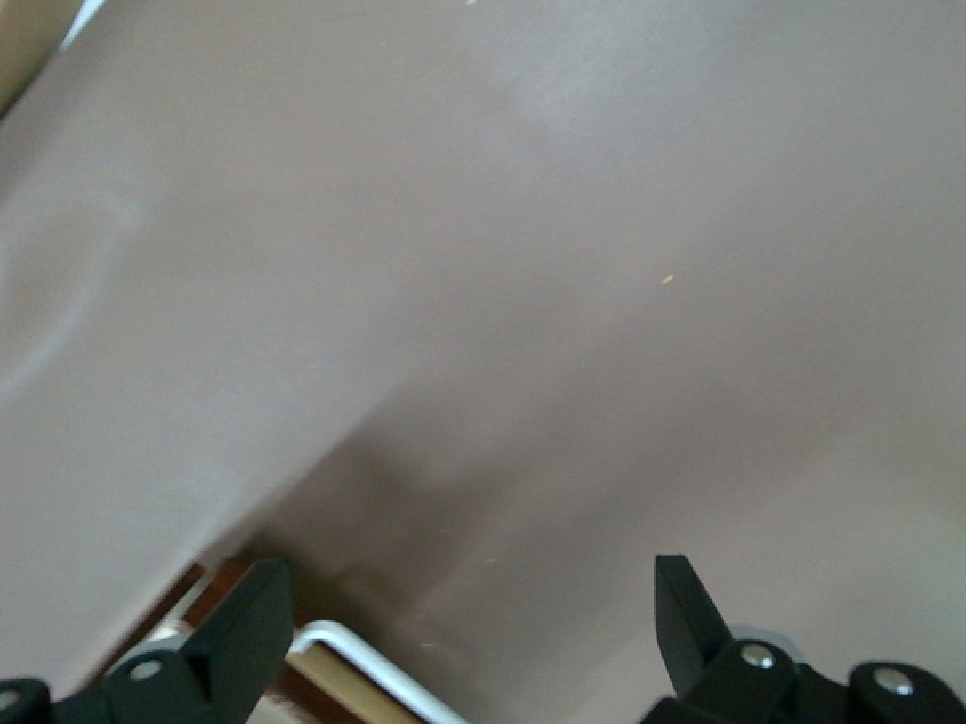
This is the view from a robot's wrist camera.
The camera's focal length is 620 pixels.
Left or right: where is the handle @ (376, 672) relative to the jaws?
Left.
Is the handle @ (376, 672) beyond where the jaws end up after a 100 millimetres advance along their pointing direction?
Yes.
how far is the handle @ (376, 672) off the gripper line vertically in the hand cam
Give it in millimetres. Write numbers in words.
Two hundred seventeen millimetres down.
